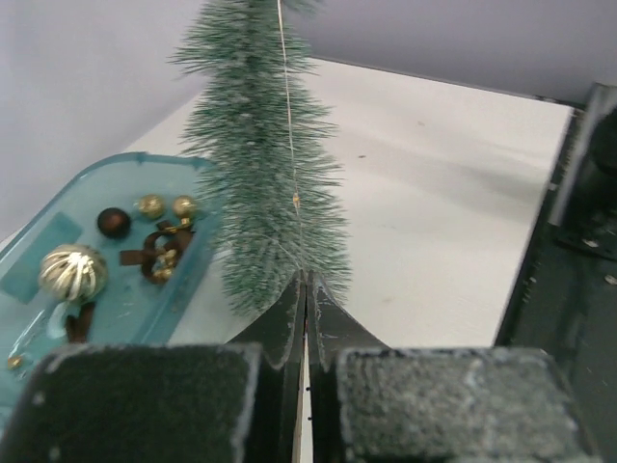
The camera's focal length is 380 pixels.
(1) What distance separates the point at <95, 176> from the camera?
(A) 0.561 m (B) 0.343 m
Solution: (A)
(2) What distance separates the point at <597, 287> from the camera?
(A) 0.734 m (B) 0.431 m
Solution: (B)
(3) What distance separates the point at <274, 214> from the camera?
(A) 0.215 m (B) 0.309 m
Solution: (B)
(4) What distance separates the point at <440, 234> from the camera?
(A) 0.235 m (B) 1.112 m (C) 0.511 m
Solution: (C)
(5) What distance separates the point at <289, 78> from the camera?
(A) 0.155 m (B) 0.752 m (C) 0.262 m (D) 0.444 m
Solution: (C)
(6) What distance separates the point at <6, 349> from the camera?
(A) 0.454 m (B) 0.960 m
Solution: (A)
